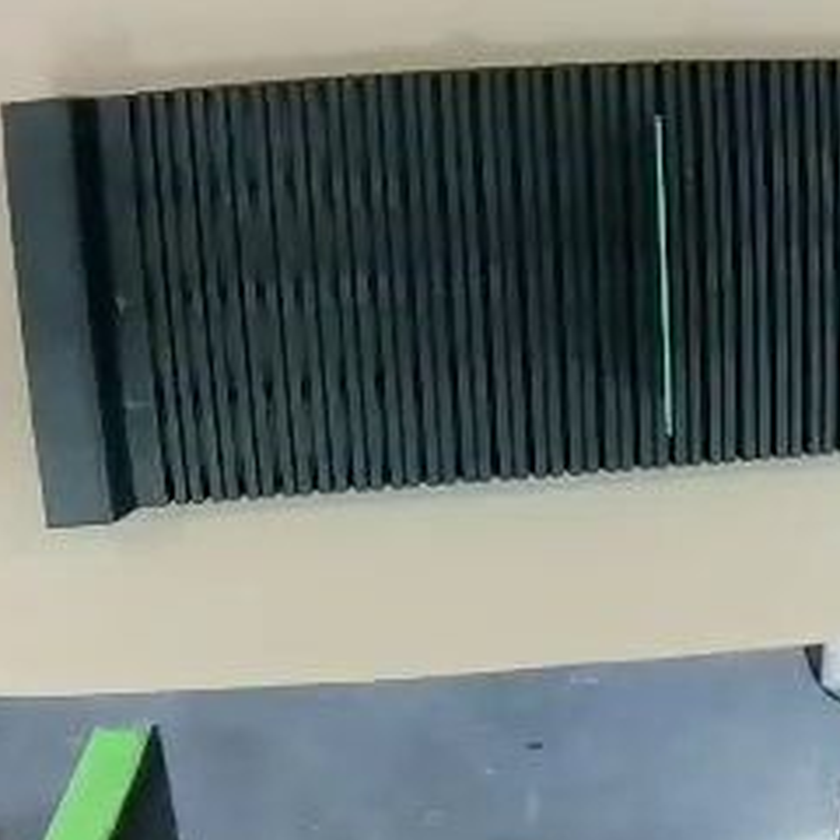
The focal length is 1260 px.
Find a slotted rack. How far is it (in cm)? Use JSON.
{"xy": [386, 285], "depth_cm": 53.0}
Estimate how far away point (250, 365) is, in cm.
53.1
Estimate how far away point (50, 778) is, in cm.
156.0
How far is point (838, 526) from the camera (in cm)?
59.5
